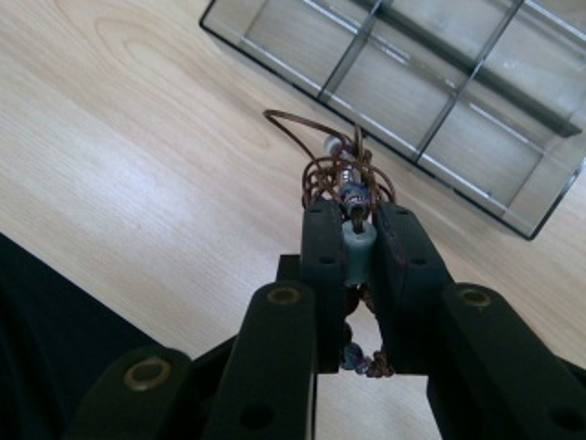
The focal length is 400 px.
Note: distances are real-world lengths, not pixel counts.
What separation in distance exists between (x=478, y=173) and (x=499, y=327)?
17.5cm

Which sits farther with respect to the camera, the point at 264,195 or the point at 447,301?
the point at 264,195

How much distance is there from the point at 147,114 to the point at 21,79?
0.081 metres

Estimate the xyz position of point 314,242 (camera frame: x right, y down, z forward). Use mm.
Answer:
(5, 5, 86)

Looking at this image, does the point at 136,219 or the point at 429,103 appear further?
the point at 136,219

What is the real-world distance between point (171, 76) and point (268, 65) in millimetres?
57

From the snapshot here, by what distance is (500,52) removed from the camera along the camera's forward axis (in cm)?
20.9

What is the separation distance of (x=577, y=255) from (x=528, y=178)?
51 millimetres

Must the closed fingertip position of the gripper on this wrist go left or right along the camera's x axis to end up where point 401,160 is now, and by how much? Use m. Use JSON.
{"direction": "right", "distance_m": 0.044}

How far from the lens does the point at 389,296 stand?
8.3cm

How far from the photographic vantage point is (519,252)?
21.4 centimetres

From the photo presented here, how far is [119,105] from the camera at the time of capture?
9.49 inches

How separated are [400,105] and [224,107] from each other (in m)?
0.100

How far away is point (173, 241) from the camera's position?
0.241m

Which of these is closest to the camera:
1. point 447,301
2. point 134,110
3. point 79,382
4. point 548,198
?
point 447,301

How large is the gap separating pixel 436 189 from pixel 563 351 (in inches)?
4.60

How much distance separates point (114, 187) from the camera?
0.244 metres

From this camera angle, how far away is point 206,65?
0.233 m

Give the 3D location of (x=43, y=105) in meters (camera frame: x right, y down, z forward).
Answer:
(-0.148, -0.068, 0.248)

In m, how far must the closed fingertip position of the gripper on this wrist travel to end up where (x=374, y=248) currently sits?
0.014

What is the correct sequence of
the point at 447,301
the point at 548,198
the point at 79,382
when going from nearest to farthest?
1. the point at 447,301
2. the point at 548,198
3. the point at 79,382

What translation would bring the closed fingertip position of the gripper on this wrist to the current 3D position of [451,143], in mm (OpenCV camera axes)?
(71, -49, 105)

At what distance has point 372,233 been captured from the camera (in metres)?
0.099

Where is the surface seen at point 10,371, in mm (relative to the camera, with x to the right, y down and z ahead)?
(-204, 110, 304)

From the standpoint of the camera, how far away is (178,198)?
0.239m

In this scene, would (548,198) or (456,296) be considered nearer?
(456,296)

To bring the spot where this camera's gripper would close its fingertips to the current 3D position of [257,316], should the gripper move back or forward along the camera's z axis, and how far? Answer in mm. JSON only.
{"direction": "back", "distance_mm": 44}
